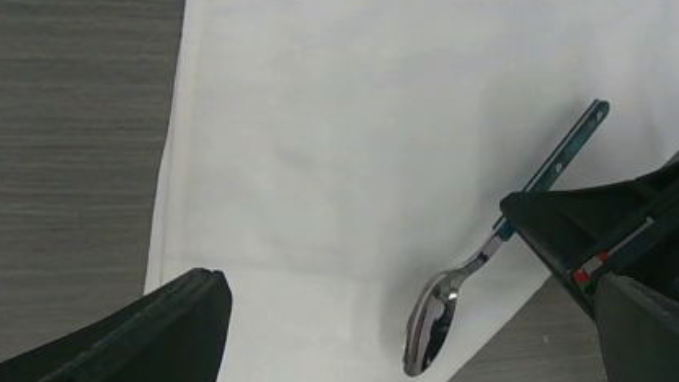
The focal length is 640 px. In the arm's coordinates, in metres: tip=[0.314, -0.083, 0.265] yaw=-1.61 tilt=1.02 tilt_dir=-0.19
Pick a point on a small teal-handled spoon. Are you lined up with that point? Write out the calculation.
Small teal-handled spoon: at (430, 324)
Where the gripper would land if lowered straight down: (315, 284)
Gap right in the image ~ 0.064 m
Gap up in the image ~ -0.024 m
Image right, in the arm's axes = (cos(yaw), sin(yaw)) = (cos(-1.61), sin(-1.61)) = (-0.039, -0.999)
Image up, in the arm's axes = (-sin(yaw), cos(yaw)) = (0.999, -0.039)
Move = gap right * image right + gap up * image up = 0.064 * (-0.039, -0.999) + (-0.024) * (0.999, -0.039) = (-0.026, -0.063) m
Goal = tip + move = (0.314, -0.083) + (-0.026, -0.063) = (0.288, -0.146) m
Distance to move = sqrt((-0.026)**2 + (-0.063)**2) = 0.068 m
Lined up (within 0.02 m)? 0.068 >= 0.02, so no
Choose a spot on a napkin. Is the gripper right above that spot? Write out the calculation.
Napkin: at (389, 54)
Where the gripper would land if lowered straight down: (315, 284)
Gap right in the image ~ 0.043 m
Gap up in the image ~ 0.146 m
Image right, in the arm's axes = (cos(yaw), sin(yaw)) = (cos(-1.61), sin(-1.61)) = (-0.039, -0.999)
Image up, in the arm's axes = (-sin(yaw), cos(yaw)) = (0.999, -0.039)
Move = gap right * image right + gap up * image up = 0.043 * (-0.039, -0.999) + 0.146 * (0.999, -0.039) = (0.144, -0.049) m
Goal = tip + move = (0.314, -0.083) + (0.144, -0.049) = (0.458, -0.132) m
Distance to move = sqrt(0.144**2 + (-0.049)**2) = 0.152 m
Lined up (within 0.02 m)? 0.152 >= 0.02, so no
